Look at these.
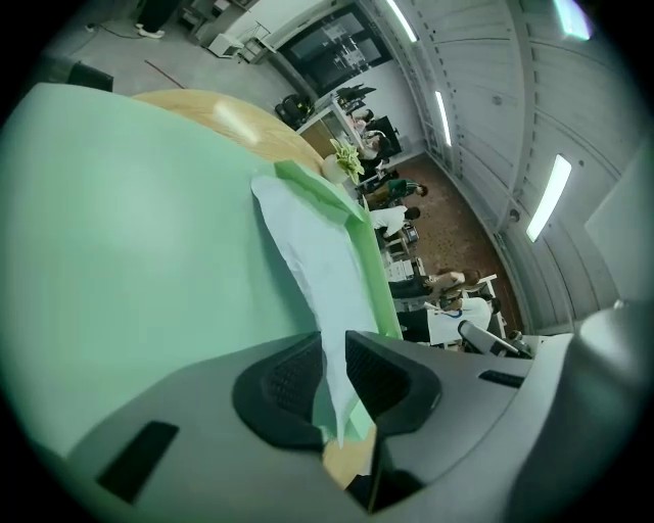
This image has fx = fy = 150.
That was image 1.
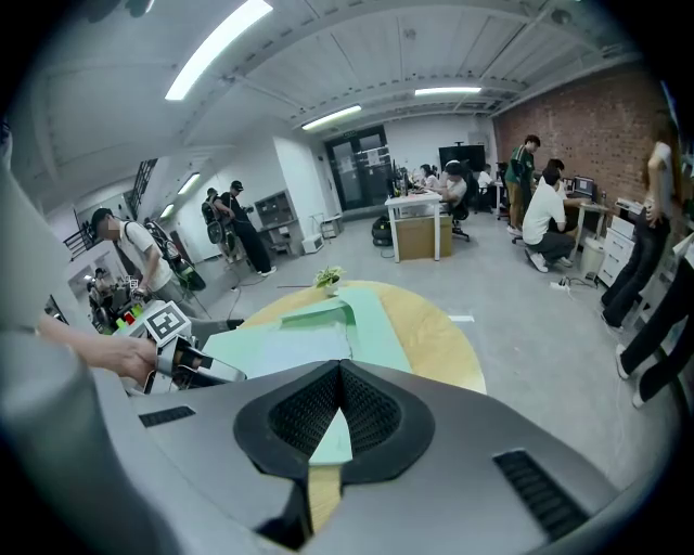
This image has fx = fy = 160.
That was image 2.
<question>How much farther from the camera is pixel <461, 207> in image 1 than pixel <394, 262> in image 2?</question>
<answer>0.78 meters</answer>
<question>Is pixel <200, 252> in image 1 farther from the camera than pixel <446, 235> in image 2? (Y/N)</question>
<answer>N</answer>
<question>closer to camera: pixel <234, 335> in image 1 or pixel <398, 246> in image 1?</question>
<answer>pixel <234, 335> in image 1</answer>
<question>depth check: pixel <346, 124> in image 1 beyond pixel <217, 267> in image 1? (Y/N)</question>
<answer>Y</answer>
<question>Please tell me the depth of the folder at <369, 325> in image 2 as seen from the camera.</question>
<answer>about 0.30 meters</answer>
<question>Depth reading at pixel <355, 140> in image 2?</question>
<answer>about 3.86 meters</answer>
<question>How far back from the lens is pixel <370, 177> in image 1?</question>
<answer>about 4.11 meters</answer>
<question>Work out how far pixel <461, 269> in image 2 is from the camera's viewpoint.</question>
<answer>about 1.60 meters</answer>
